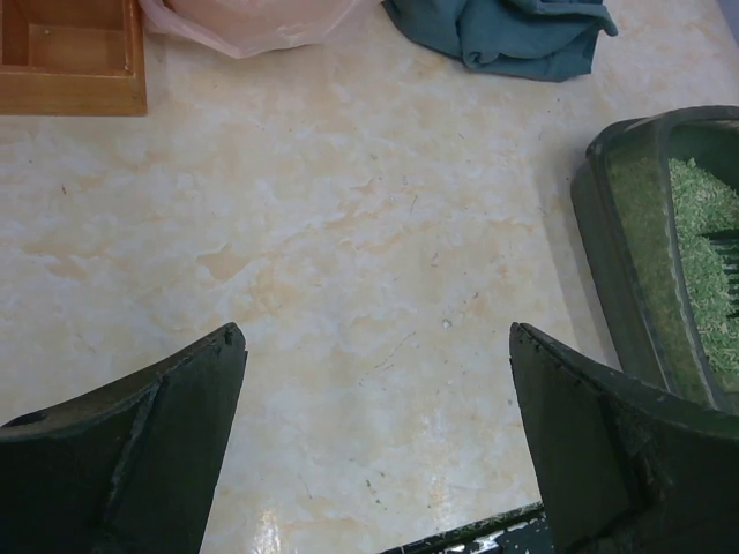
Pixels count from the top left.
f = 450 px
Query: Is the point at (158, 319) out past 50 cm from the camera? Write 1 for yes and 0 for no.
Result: 0
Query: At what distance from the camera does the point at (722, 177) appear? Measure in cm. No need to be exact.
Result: 54 cm.
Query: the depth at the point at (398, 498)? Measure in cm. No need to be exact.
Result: 35 cm.
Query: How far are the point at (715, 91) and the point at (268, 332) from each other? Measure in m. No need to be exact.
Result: 0.70 m.
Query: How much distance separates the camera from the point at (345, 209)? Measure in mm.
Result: 416 mm.
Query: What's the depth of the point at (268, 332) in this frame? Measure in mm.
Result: 364 mm.
